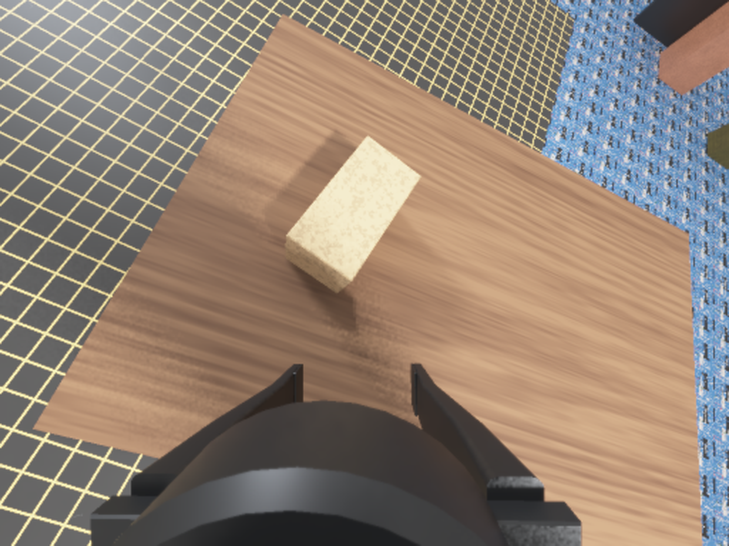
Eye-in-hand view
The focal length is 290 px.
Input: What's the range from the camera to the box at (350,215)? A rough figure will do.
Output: roughly 7 in
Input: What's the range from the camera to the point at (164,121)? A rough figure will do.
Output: roughly 8 in
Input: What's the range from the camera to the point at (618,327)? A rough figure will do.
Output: roughly 11 in
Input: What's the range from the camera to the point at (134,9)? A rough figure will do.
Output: roughly 9 in
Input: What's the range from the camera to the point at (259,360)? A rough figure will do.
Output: roughly 7 in
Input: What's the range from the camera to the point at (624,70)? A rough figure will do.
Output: roughly 76 in
